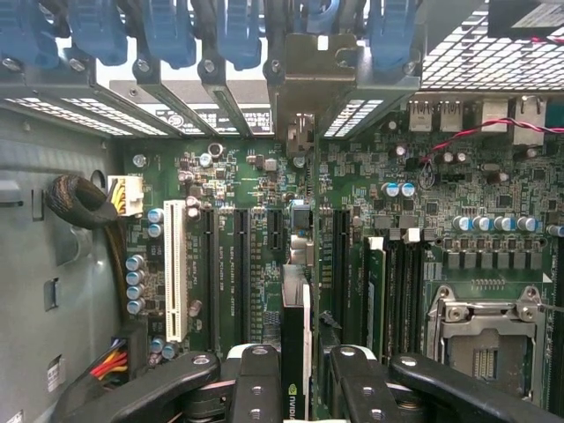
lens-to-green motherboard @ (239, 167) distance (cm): 21.7
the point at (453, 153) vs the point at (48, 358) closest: point at (48, 358)
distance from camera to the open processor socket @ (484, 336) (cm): 22.0
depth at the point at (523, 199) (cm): 21.7
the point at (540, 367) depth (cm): 22.4
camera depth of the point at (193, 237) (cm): 21.9
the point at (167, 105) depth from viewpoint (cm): 13.5
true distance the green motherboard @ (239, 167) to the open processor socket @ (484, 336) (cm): 18.9
